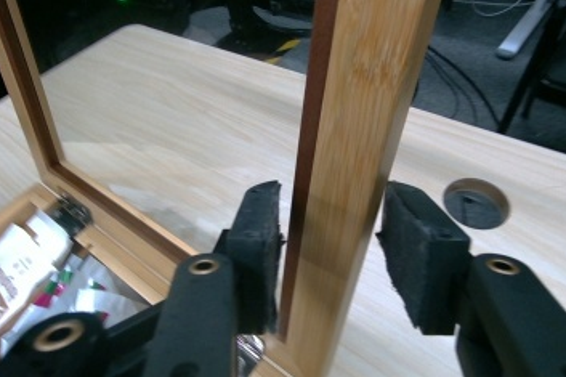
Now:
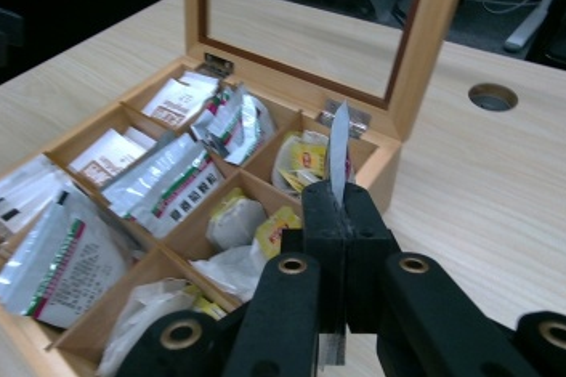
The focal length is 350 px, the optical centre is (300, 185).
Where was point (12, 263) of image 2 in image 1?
out of view
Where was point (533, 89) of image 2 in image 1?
[530, 187]
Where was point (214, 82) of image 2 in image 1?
[66, 235]
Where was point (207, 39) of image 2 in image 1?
[60, 167]
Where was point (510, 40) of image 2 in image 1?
[503, 47]
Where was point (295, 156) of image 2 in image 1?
out of view
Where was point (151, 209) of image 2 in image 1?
out of view
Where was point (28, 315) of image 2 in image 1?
out of view
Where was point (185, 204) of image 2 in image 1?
out of view
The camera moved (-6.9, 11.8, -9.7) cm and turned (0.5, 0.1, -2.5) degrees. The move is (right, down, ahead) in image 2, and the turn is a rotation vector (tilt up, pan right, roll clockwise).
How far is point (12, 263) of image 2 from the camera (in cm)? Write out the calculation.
Same point in image 1: out of view, so can't triangulate
Depth ≈ 18.8 cm
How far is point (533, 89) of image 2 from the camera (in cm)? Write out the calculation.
Same point in image 1: (530, 187)
Lens distortion: small
Corrected for the turn = (530, 187) rotated by (-0.5, -0.1, 2.5) degrees = (529, 200)
Parallax in y = 200 - 89 = 111 px
Pixels from centre = 200 - 185 = 15 px
Depth = (focal length · move down - pixels from centre · move ahead) / parallax = (350 · 11.8 - 15 · (-9.7)) / 111 = (4130 - (-145.5)) / 111 = 4275.5 / 111 = 38.5 cm
